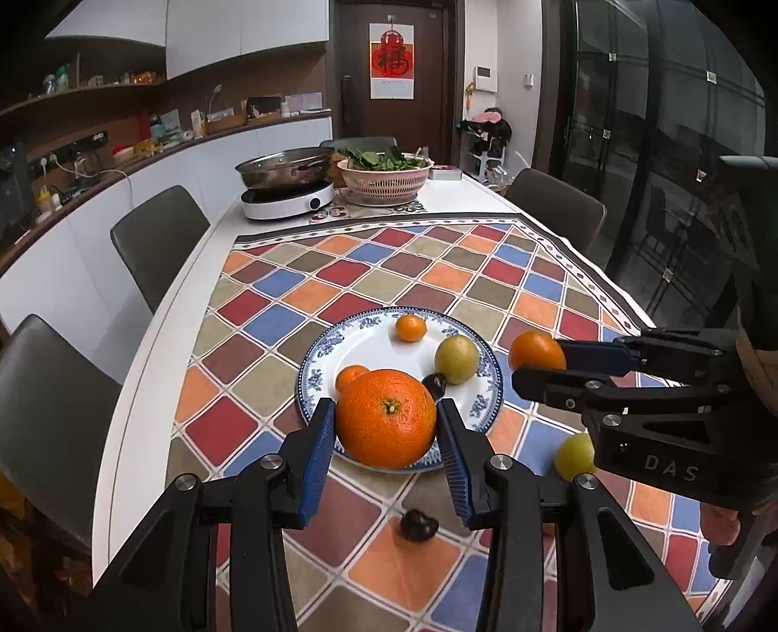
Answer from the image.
Of the dark fruit seen at x=417, y=527 and the green fruit seen at x=457, y=352, the larger object in real life is the green fruit.
Vertical direction of the green fruit seen at x=457, y=352 from the dark fruit seen at x=417, y=527 in the frame: up
toward the dark fruit seen at x=417, y=527, the camera-relative depth direction for the blue-and-white plate seen at x=363, y=339: closer
